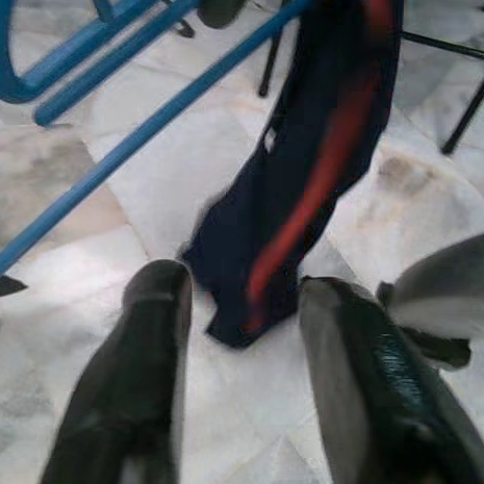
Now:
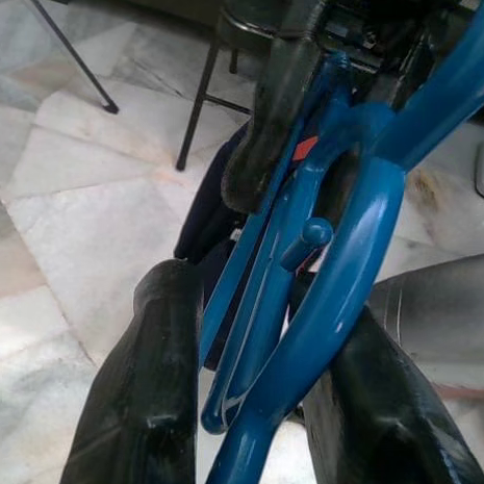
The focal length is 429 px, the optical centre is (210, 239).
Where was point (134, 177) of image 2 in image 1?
[213, 107]
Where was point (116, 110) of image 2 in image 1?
[191, 34]
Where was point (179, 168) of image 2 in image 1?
[261, 93]
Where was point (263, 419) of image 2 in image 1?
on the gripper
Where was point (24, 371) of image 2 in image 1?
[112, 307]
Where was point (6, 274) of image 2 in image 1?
[91, 213]
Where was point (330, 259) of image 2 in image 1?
on the gripper
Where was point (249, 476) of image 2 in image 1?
on the gripper
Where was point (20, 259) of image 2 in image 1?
[103, 199]
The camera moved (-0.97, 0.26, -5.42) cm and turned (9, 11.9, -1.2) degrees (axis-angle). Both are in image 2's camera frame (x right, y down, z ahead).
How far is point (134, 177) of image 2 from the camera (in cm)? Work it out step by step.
Match in image 1: (213, 107)
Lens distortion: small
Without the rotation = (213, 107) rotated by (-9, -11.9, 1.2) degrees = (126, 175)
Parallax in x = 126 - 134 = -8 px, too small to triangulate
Depth ≈ 106.9 cm
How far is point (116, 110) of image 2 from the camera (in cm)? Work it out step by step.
Match in image 1: (191, 34)
Lens distortion: small
Without the rotation = (191, 34) rotated by (-9, -11.9, 1.2) degrees = (107, 106)
Parallax in x = 107 - 116 = -9 px, too small to triangulate
Depth ≈ 117.2 cm
